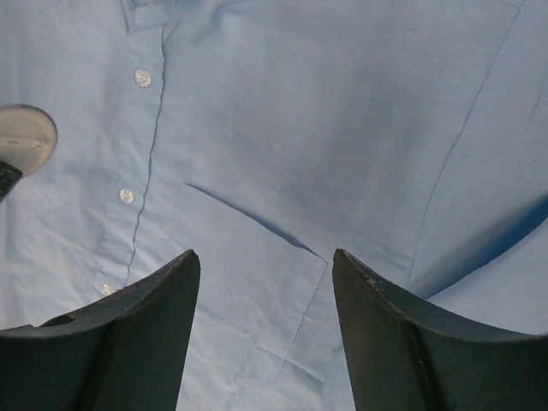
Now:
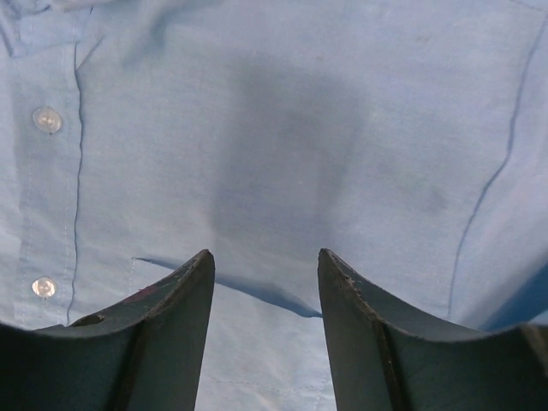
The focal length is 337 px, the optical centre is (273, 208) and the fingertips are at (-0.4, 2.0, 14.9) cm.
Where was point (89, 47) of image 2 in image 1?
[171, 28]
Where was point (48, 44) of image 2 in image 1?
[148, 25]
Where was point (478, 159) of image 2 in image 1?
[441, 130]
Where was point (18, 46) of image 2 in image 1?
[132, 26]
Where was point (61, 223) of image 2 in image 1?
[142, 151]
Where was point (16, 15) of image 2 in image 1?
[134, 6]
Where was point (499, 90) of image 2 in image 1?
[469, 73]
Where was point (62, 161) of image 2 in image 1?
[148, 107]
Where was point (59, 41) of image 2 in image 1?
[155, 23]
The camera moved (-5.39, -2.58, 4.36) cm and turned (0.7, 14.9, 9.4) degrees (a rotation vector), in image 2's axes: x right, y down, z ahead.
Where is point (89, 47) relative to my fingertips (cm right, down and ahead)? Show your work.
Same point in image 1: (171, 28)
Lens distortion: small
With the camera's turn undone = (171, 28) rotated by (-0.7, -14.9, -9.4) degrees = (33, 38)
Shift in x = 33 - 89 = -56 px
Pixels from centre = 33 - 273 = -240 px
Depth = (focal length × move right - pixels from centre × move ahead) / shift = (337 × (-5.39) - (-240) × 4.36) / (-56) = (-1816.43 - (-1046.4)) / (-56) = -770.03 / (-56) = 13.8 cm
Right of the camera ≈ -7.7 cm
Down from the camera ≈ -6.7 cm
Offset = (right, down, depth) - fingertips = (-7.7, -6.7, 13.8) - (-0.4, 2.0, 14.9) = (-7.3, -8.7, -1.1) cm
Between the fingers? no
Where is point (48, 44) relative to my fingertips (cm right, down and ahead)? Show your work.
Same point in image 1: (148, 25)
Lens distortion: small
With the camera's turn undone = (148, 25) rotated by (-0.7, -14.9, -9.4) degrees = (2, 36)
Shift in x = 2 - 48 = -46 px
Pixels from centre = 2 - 273 = -271 px
Depth = (focal length × move right - pixels from centre × move ahead) / shift = (337 × (-5.39) - (-271) × 4.36) / (-46) = (-1816.43 - (-1181.56)) / (-46) = -634.87 / (-46) = 13.8 cm
Right of the camera ≈ -9.4 cm
Down from the camera ≈ -6.9 cm
Offset = (right, down, depth) - fingertips = (-9.4, -6.9, 13.8) - (-0.4, 2.0, 14.9) = (-9.0, -8.9, -1.1) cm
Between the fingers? no
